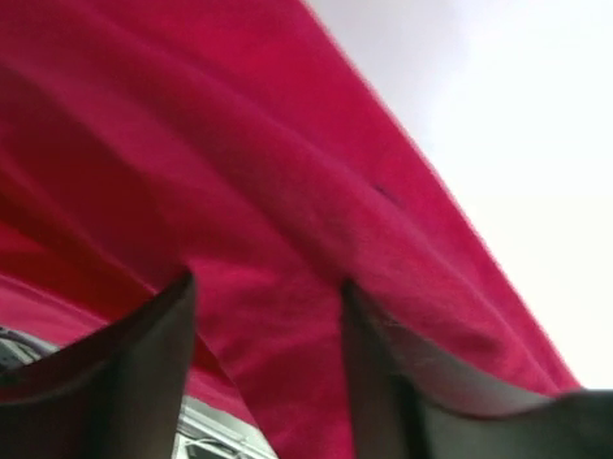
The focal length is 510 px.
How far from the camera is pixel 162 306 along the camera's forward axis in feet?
0.38

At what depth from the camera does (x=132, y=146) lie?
0.14m

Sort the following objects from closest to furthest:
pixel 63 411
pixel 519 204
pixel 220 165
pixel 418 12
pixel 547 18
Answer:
pixel 63 411 → pixel 220 165 → pixel 547 18 → pixel 418 12 → pixel 519 204

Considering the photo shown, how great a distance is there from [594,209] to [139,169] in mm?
644

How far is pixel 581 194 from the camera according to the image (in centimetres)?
63.5

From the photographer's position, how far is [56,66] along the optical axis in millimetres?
127

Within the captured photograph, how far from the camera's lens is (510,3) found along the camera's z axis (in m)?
0.48

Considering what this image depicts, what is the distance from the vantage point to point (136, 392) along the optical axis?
90mm

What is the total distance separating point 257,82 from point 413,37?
0.46 m

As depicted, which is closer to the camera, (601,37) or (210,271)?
(210,271)

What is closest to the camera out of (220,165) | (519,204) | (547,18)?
(220,165)

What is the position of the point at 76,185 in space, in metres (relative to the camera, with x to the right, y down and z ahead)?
(-0.065, -0.012, 0.140)

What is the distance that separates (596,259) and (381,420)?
0.69 m

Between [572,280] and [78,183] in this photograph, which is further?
[572,280]

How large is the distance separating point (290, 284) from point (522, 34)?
1.510 ft

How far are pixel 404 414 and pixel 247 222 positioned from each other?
0.09 m

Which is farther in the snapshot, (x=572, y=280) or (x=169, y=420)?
(x=572, y=280)

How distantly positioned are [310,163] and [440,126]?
20.47 inches

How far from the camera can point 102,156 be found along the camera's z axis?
136 mm

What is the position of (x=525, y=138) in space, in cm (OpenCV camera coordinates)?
(25.9, -10.8, 61.3)

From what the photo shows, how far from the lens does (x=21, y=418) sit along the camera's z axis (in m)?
0.05

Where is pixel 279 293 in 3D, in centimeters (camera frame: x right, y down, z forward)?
(-0.8, 1.9, 15.4)

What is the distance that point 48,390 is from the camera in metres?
0.07
